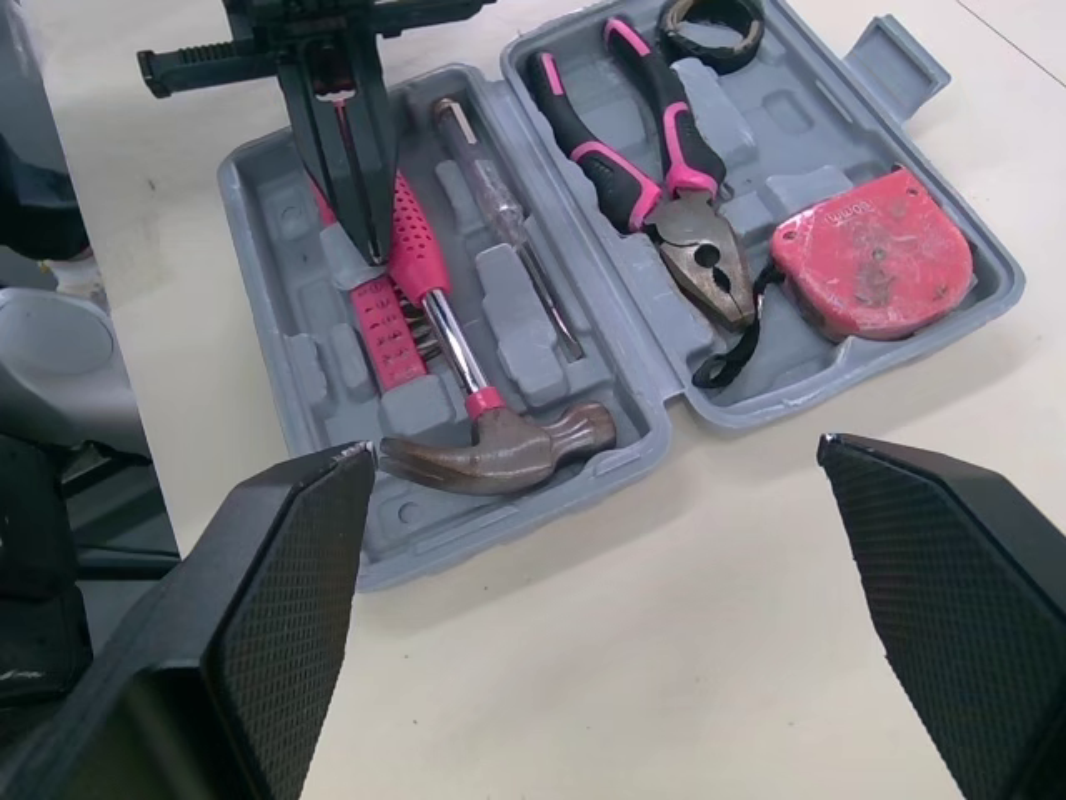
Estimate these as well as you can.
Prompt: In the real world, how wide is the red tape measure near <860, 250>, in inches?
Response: My estimate is 2.4 in.

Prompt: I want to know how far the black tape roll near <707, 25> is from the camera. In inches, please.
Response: The camera is 11.5 in from the black tape roll near <707, 25>.

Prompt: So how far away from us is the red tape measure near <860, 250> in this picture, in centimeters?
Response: Approximately 23.0 cm.

